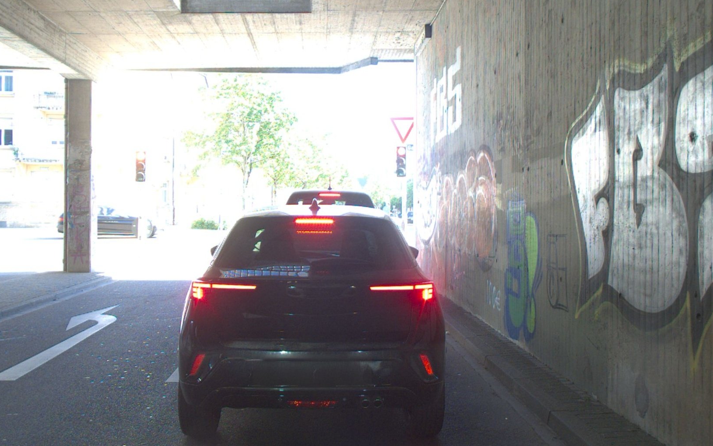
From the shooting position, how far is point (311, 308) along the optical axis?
430 centimetres

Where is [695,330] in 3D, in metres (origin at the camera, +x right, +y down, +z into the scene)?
(2.00, 0.61, 4.21)

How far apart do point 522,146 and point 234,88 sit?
48.3 meters

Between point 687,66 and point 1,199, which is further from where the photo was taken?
point 1,199

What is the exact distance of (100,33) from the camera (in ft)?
45.0

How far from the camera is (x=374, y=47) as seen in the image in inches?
605

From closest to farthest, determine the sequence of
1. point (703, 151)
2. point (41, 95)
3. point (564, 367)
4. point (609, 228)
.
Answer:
1. point (703, 151)
2. point (609, 228)
3. point (564, 367)
4. point (41, 95)

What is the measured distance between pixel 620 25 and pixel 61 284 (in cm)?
1099

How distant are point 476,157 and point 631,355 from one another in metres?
5.18

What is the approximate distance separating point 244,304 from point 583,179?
3154mm

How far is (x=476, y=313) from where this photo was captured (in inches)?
391

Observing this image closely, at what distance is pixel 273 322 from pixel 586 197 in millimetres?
2985

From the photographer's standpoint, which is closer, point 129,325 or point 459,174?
point 129,325

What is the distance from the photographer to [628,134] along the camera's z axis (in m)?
5.07

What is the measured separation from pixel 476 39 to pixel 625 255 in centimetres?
535

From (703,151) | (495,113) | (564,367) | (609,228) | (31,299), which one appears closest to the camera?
(703,151)

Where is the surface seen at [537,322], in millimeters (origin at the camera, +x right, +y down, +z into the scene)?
(1829, 959, 7178)

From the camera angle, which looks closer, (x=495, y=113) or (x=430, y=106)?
(x=495, y=113)

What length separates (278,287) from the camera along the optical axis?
4327mm

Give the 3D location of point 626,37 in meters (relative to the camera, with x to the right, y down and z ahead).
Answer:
(1.96, -1.28, 5.12)

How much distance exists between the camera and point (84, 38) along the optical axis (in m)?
14.0

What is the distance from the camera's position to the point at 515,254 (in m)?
7.94

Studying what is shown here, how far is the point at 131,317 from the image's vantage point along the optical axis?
9.85 metres
